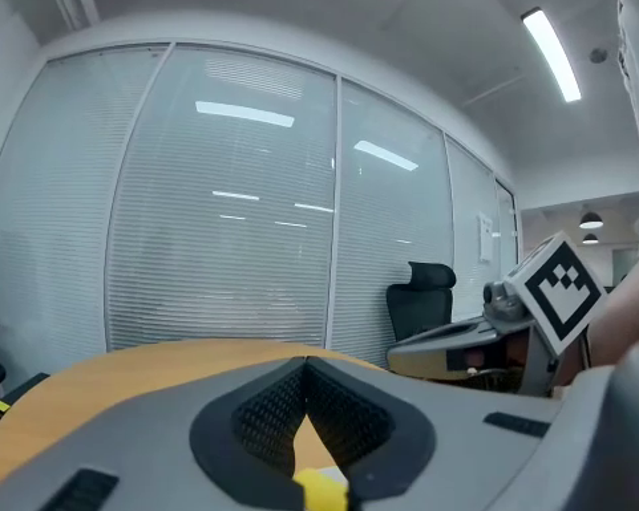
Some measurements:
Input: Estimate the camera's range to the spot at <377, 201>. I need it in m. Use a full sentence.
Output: From the viewpoint of this photo, the spot at <377, 201> is 1.170 meters away.
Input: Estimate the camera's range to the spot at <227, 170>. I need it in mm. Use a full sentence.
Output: Measured from the camera, the spot at <227, 170> is 845 millimeters away.
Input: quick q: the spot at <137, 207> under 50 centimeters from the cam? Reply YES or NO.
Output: NO
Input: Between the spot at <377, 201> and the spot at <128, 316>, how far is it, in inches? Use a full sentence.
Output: The spot at <128, 316> and the spot at <377, 201> are 56.3 inches apart.
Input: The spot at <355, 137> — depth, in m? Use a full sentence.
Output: Along the camera's viewing axis, the spot at <355, 137> is 1.136 meters out.
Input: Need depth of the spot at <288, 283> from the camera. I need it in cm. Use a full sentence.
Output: In this image, the depth of the spot at <288, 283> is roughly 93.6 centimeters.
